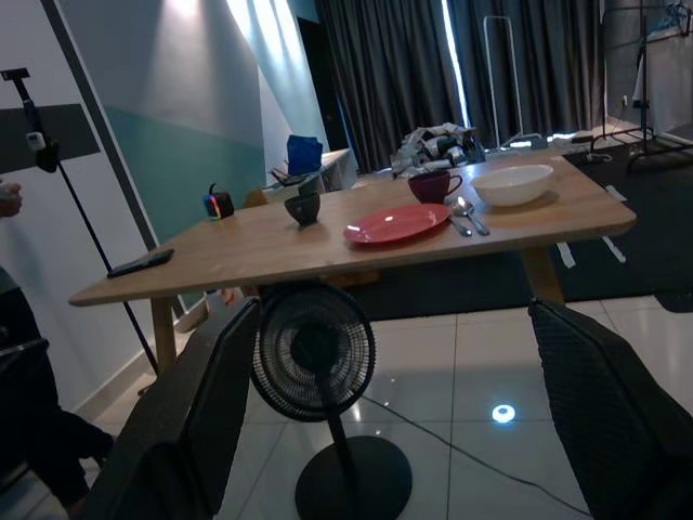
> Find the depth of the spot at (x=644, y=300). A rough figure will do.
164 centimeters
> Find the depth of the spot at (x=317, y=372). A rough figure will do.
102 centimeters
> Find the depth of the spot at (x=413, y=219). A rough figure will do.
86 centimeters
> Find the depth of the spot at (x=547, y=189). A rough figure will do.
84 centimeters
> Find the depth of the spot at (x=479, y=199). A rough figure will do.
90 centimeters
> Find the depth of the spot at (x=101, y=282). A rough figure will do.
108 centimeters
